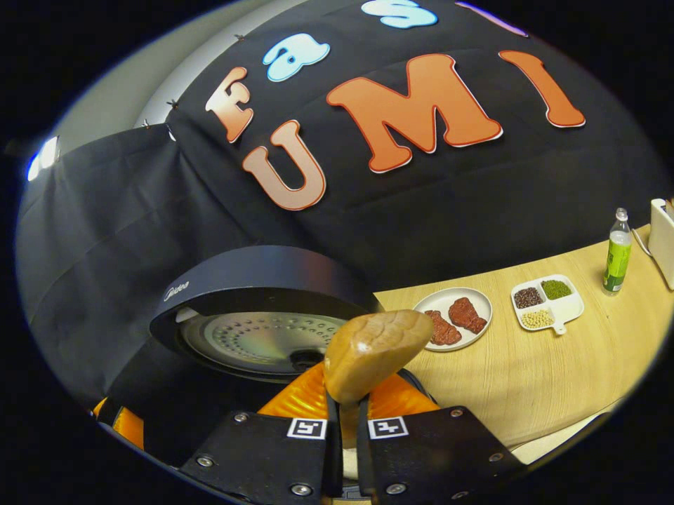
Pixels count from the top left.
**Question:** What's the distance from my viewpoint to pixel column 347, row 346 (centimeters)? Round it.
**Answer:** 8 cm

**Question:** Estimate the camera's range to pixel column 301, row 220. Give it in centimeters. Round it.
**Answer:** 79 cm

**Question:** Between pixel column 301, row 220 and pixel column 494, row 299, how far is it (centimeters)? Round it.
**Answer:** 67 cm

